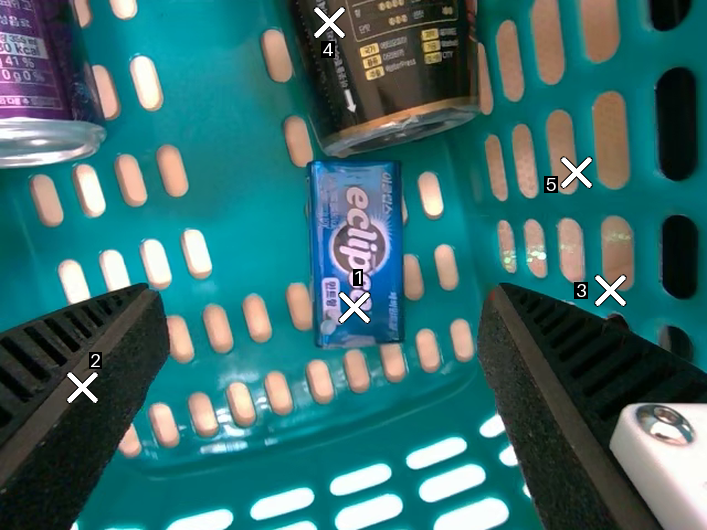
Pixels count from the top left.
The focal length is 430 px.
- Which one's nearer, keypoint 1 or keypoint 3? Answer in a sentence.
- From the camera's viewpoint, the closer of keypoint 1 and keypoint 3 is keypoint 3.
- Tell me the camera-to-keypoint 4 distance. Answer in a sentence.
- From where the picture was taken, keypoint 4 is about 13.2cm away.
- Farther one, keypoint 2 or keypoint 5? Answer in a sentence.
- Of keypoint 2 and keypoint 5, the one with the larger depth is keypoint 5.
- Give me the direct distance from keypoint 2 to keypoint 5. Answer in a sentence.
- A string stretched from keypoint 2 to keypoint 5 would measure 13.9cm.
